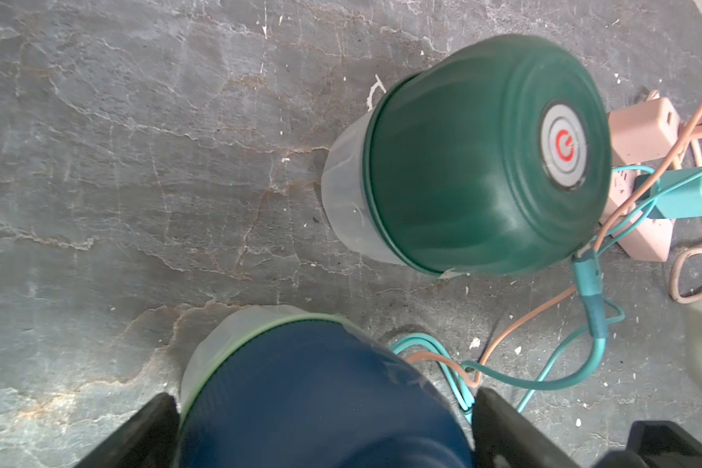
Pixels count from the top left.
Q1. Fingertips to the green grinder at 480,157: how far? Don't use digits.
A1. nine centimetres

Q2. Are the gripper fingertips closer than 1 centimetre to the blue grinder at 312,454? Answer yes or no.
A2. no

